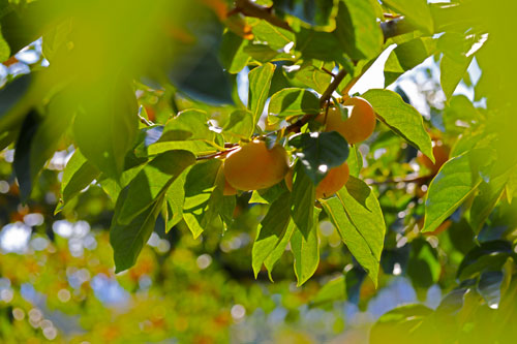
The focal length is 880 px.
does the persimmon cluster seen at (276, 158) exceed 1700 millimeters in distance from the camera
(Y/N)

N.

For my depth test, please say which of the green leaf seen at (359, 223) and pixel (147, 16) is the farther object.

The green leaf seen at (359, 223) is deeper.

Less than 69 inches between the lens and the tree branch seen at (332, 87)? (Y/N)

Y.

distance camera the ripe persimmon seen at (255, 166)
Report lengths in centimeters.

Looks like 80.8 centimeters.

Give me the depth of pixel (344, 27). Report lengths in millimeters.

Its depth is about 717 millimeters.

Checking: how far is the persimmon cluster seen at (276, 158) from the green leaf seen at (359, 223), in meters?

I get 0.139 meters.

